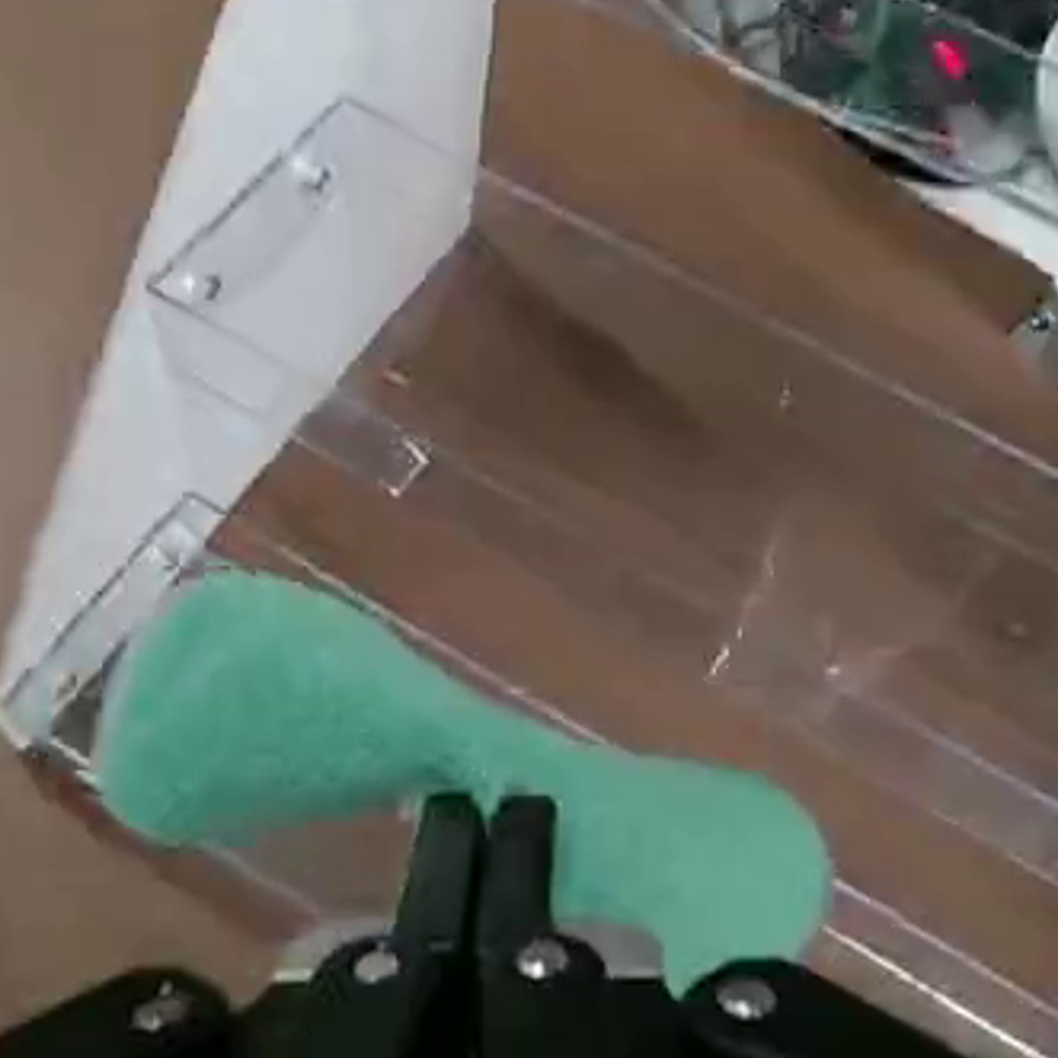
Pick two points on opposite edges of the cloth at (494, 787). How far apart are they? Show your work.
Actual size ≈ 10.4 cm
Opposite edges: (111, 677), (830, 884)
Size in the image = sqrt((830 - 111)^2 + (884 - 677)^2) = 748 px
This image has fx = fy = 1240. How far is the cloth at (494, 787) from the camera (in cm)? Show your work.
Depth = focal length * actual size / size in the image = 1240 * 10.4 / 748 = 17.2 cm
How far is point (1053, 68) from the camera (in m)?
0.236
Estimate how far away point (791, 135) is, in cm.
51.0
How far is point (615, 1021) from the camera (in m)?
0.100
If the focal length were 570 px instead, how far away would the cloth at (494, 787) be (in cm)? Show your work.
Depth = focal length * actual size / size in the image = 570 * 10.4 / 748 = 7.9 cm
